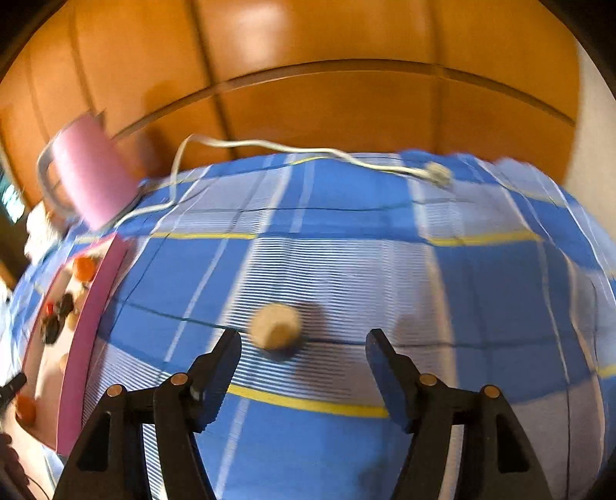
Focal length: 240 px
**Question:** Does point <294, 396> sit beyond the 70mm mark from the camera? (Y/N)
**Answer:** Y

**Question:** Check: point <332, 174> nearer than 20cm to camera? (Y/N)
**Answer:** N

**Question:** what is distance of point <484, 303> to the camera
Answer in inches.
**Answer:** Point <484, 303> sits about 6in away.

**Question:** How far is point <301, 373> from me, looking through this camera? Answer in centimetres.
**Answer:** Looks like 15cm.

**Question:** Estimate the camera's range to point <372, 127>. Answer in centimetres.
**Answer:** I'd say 34cm.

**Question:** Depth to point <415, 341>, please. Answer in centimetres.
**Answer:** It's 15cm away.

